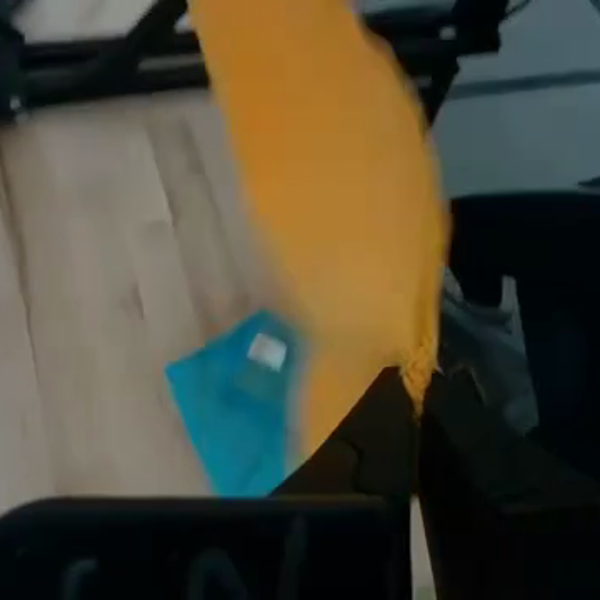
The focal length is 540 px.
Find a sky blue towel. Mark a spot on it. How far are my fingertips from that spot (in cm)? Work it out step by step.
Where the fingertips would meet: pixel (419, 399), depth ≈ 11.0 cm
Sky blue towel: pixel (234, 380), depth ≈ 45.3 cm
Forward = object depth - fingertip depth = 45.3 - 11.0 = 34.3 cm
Right of the fingertips ≈ -12.3 cm
Down from the fingertips ≈ 4.4 cm
Straight-line distance = √(forward² + right² + down²) = √(34.3² + (-12.3)² + 4.4²) = 36.7 cm
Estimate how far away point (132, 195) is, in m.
0.525
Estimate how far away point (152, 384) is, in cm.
45.2
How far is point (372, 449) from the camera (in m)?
0.070
